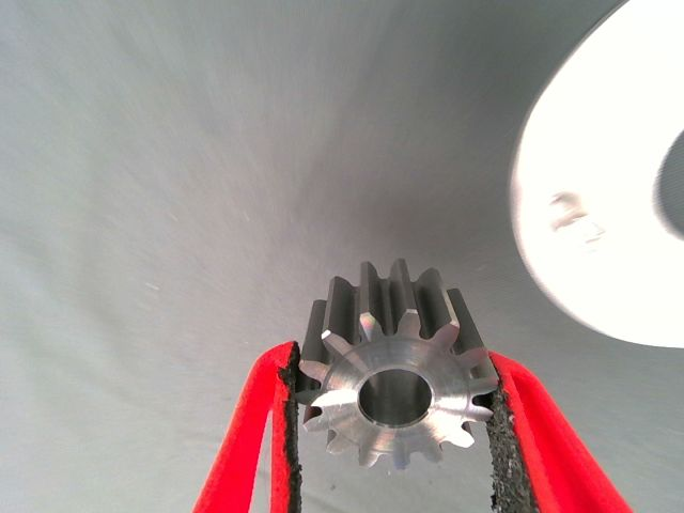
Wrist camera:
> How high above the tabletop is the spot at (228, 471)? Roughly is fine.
116mm
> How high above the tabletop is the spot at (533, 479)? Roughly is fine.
108mm
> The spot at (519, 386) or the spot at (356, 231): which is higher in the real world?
the spot at (519, 386)
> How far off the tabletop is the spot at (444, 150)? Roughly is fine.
0mm
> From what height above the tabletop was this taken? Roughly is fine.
158mm
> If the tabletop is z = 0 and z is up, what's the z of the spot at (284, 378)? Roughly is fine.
92mm
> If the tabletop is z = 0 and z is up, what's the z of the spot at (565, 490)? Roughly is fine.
109mm
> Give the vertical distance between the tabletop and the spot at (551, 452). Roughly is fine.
103mm
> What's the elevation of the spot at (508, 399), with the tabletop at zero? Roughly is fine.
92mm
